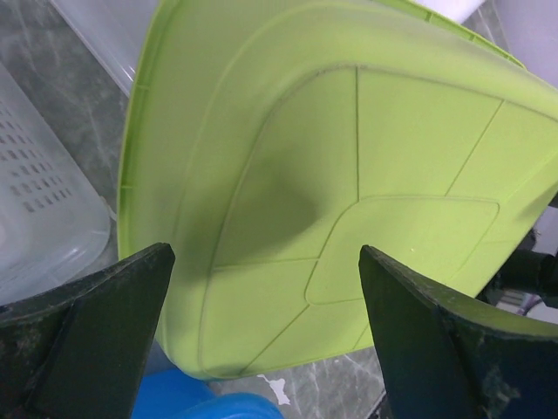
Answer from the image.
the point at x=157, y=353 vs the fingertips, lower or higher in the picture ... lower
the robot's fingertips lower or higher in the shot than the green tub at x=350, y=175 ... lower
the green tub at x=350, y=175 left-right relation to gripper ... right
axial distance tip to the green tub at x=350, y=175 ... 3.7 centimeters
